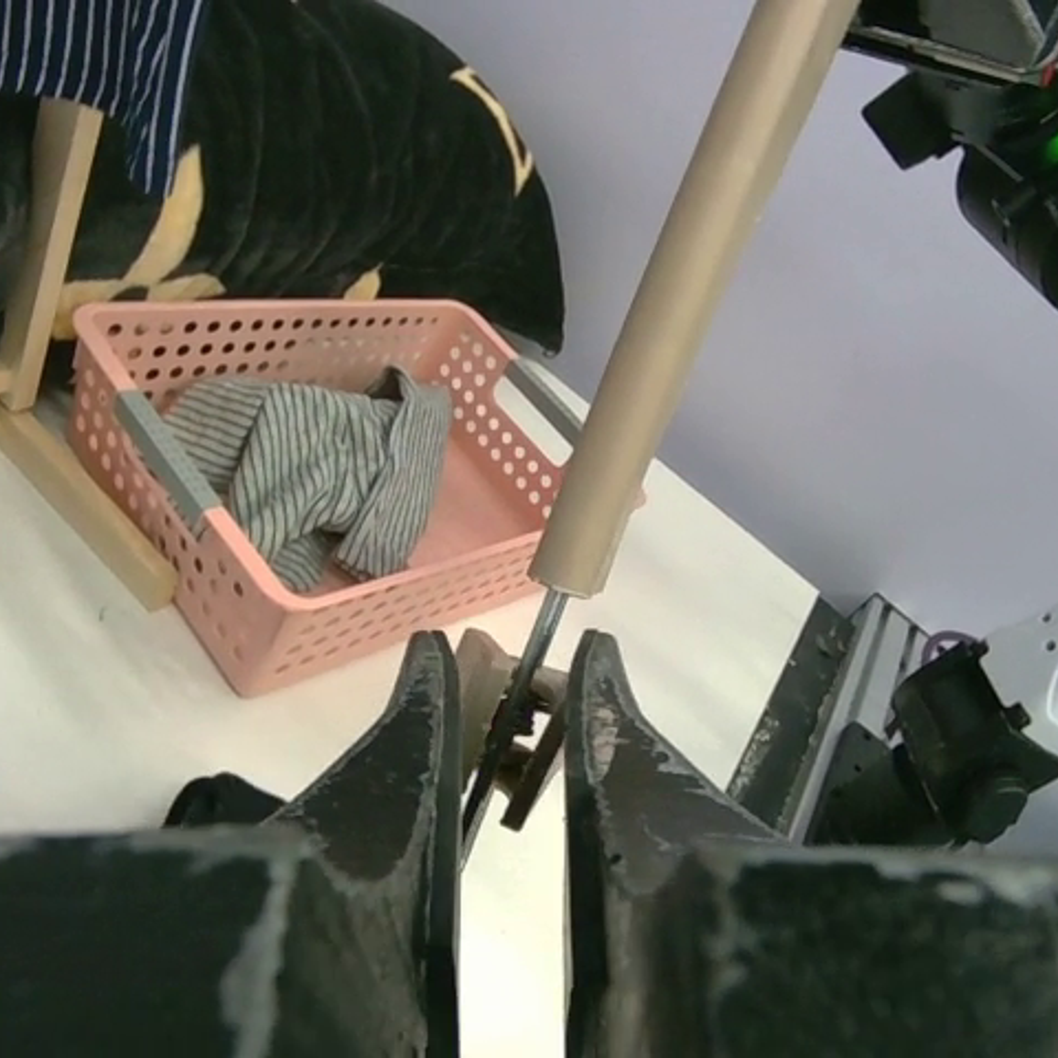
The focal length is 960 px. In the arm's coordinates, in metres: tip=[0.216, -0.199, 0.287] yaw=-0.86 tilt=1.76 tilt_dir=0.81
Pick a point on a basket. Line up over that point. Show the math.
Basket: pixel (314, 635)
Going straight down, the gripper lands: below the image
Error right in the image ≈ 0.002 m
Error up in the image ≈ 0.212 m
Image right, in the arm's axes = (cos(yaw), sin(yaw)) = (cos(-0.86), sin(-0.86)) = (0.652, -0.758)
Image up, in the arm's axes = (-sin(yaw), cos(yaw)) = (0.758, 0.652)
Move = error right × image right + error up × image up = 0.002 × (0.652, -0.758) + 0.212 × (0.758, 0.652) = (0.162, 0.137) m
New position = tip + move = (0.216, -0.199) + (0.162, 0.137) = (0.378, -0.062) m
Length of the move = √(0.162² + 0.137²) = 0.212 m
Lined up already (within 0.02 m)? 0.212 ≥ 0.02, so no
